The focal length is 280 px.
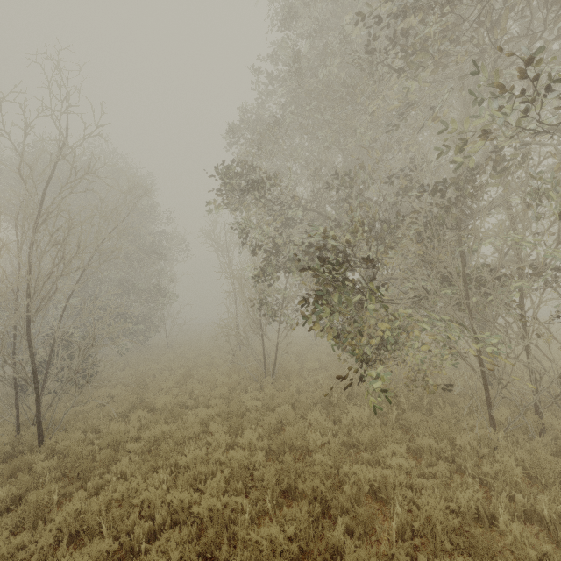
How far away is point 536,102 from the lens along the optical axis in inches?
211

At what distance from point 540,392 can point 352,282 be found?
13.7 feet

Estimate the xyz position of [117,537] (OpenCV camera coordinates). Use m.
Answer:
(-2.70, 4.28, 4.66)

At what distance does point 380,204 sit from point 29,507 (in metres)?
10.1

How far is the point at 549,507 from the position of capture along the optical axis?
167 inches

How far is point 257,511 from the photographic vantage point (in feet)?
16.2

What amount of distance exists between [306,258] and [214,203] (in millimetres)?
3273

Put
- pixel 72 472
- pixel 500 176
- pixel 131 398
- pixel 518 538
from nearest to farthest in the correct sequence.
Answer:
pixel 518 538, pixel 500 176, pixel 72 472, pixel 131 398

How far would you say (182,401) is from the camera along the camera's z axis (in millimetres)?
10367

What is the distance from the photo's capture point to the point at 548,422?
20.7ft

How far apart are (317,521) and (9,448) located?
891cm

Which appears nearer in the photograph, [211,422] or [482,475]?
[482,475]

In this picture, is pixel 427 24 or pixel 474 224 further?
pixel 474 224

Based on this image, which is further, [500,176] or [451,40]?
[500,176]

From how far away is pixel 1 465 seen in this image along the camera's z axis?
22.6ft

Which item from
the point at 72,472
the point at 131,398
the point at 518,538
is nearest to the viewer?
the point at 518,538

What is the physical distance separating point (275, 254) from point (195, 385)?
23.5 ft

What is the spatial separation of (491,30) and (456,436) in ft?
26.0

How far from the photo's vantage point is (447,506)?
4457mm

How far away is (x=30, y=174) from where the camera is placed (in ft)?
29.0

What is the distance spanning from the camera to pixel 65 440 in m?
7.84

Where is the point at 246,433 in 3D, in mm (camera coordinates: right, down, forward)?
(-796, 3608, 6617)

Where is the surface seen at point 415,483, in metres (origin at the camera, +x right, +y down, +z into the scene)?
(2.39, 3.57, 4.94)
